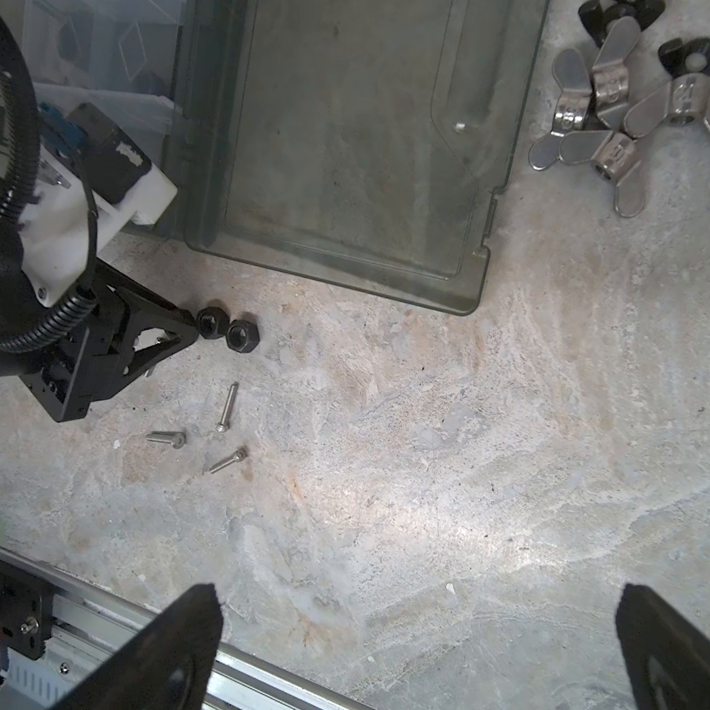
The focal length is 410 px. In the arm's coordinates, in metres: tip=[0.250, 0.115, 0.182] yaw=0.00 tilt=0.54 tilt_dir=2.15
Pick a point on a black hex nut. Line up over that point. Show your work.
Black hex nut: pixel (243, 338)
Spot straight below the gripper: (497, 451)
Error right in the image ≈ -0.187 m
Error up in the image ≈ 0.070 m
Image right, in the arm's axes = (cos(yaw), sin(yaw)) = (cos(0.00), sin(0.00)) = (1.000, 0.000)
Image up, in the arm's axes = (-sin(yaw), cos(yaw)) = (0.000, 1.000)
Move = error right * image right + error up * image up = -0.187 * (1.000, 0.000) + 0.070 * (0.000, 1.000) = (-0.187, 0.070) m
Target = tip + move = (0.250, 0.115) + (-0.187, 0.070) = (0.063, 0.185) m
Distance to move = sqrt((-0.187)^2 + 0.070^2) = 0.200 m
Lined up already (within 0.02 m)? 0.200 >= 0.02, so no
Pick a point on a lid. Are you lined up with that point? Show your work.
Lid: pixel (345, 98)
Spot straight below the gripper: (497, 451)
Error right in the image ≈ -0.098 m
Error up in the image ≈ 0.217 m
Image right, in the arm's axes = (cos(yaw), sin(yaw)) = (cos(0.00), sin(0.00)) = (1.000, 0.000)
Image up, in the arm's axes = (-sin(yaw), cos(yaw)) = (0.000, 1.000)
Move = error right * image right + error up * image up = -0.098 * (1.000, 0.000) + 0.217 * (0.000, 1.000) = (-0.098, 0.217) m
Target = tip + move = (0.250, 0.115) + (-0.098, 0.217) = (0.152, 0.332) m
Distance to move = sqrt((-0.098)^2 + 0.217^2) = 0.238 m
Lined up (within 0.02 m)? 0.238 >= 0.02, so no
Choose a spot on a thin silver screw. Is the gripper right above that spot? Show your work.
Thin silver screw: pixel (239, 455)
Spot straight below the gripper: (497, 451)
Error right in the image ≈ -0.193 m
Error up in the image ≈ -0.013 m
Image right, in the arm's axes = (cos(yaw), sin(yaw)) = (cos(0.00), sin(0.00)) = (1.000, 0.000)
Image up, in the arm's axes = (-sin(yaw), cos(yaw)) = (0.000, 1.000)
Move = error right * image right + error up * image up = -0.193 * (1.000, 0.000) + (-0.013) * (0.000, 1.000) = (-0.193, -0.013) m
Target = tip + move = (0.250, 0.115) + (-0.193, -0.013) = (0.057, 0.102) m
Distance to move = sqrt((-0.193)^2 + (-0.013)^2) = 0.193 m
Lined up (within 0.02 m)? 0.193 >= 0.02, so no
